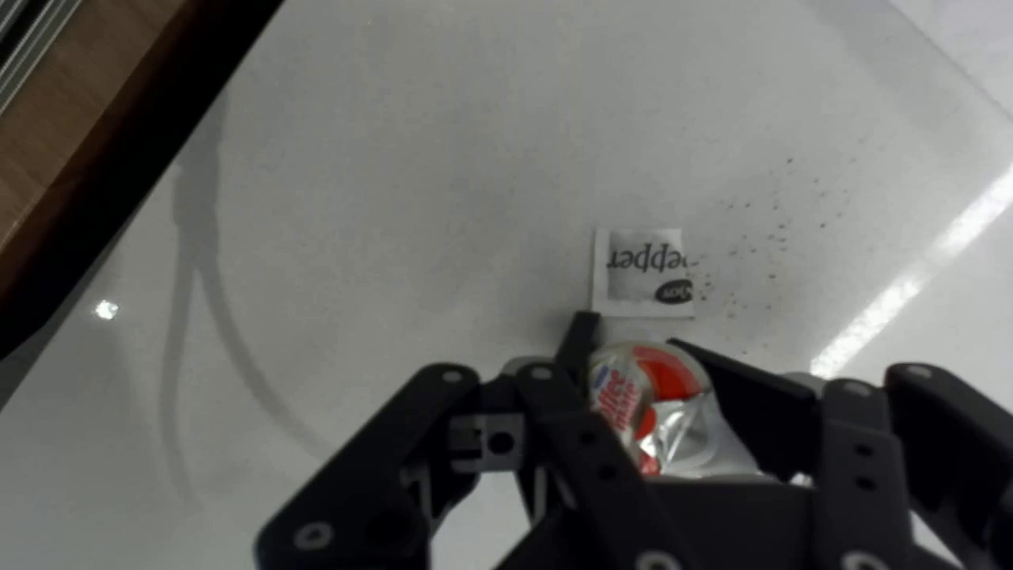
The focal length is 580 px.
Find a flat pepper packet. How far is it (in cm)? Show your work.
Location: (642, 274)
Opposite edges: (591, 272), (689, 273)
Apparent size = √((689 - 591)² + (273 - 272)²) = 98 px
True size ≈ 2.8 cm
Distance from the camera = focal length × true size / apparent size = 580 × 2.8 / 98 = 16.6 cm
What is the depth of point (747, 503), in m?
0.09
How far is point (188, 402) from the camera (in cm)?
18.4
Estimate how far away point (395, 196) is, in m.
0.17
